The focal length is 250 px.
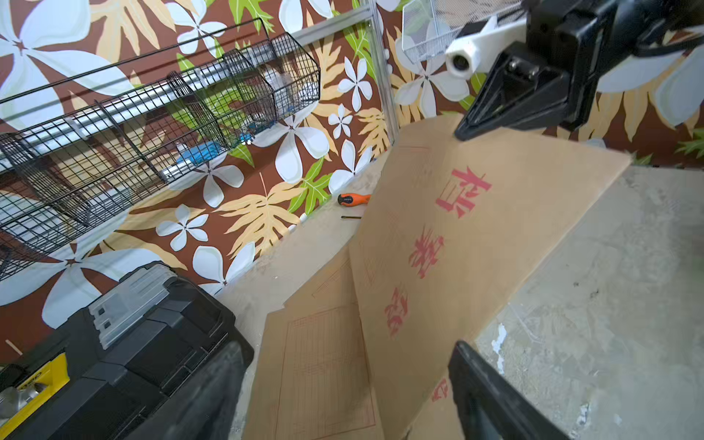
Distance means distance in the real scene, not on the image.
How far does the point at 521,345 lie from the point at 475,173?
0.828 feet

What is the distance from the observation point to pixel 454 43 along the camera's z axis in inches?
10.39

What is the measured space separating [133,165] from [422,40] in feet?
2.40

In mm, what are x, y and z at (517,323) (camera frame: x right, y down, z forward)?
(231, 138, 339)

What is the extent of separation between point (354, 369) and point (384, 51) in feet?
2.71

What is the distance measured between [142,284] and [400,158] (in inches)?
16.24

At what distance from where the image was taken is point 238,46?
532mm

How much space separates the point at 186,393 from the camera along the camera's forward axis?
0.07m

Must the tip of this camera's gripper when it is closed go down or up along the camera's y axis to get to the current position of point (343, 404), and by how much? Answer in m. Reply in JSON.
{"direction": "down", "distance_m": 0.184}

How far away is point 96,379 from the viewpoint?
0.878ft

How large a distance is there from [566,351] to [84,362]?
56.6 cm

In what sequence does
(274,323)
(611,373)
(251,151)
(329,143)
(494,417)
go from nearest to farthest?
(494,417) < (611,373) < (274,323) < (251,151) < (329,143)

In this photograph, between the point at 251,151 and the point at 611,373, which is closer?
the point at 611,373

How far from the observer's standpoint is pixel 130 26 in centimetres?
41.5

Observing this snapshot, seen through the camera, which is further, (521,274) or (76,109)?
(76,109)

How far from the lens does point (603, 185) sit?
0.453 feet

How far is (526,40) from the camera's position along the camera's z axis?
0.20m

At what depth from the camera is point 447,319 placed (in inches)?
6.88

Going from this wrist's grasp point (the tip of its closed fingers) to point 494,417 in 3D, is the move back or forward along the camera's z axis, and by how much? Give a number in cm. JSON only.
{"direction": "back", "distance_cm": 2.6}

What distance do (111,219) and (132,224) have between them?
31 mm

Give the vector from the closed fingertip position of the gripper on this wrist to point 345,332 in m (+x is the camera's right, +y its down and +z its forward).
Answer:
(-0.006, 0.127, 0.307)

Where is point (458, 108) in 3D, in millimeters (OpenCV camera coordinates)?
(322, -299, 728)

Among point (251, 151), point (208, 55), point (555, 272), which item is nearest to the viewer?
point (555, 272)

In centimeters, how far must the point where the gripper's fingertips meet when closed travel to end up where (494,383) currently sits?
4.8

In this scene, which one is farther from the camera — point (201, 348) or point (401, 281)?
point (201, 348)

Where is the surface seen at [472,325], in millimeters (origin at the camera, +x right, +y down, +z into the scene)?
(79, 66, 158)

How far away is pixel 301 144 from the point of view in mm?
695
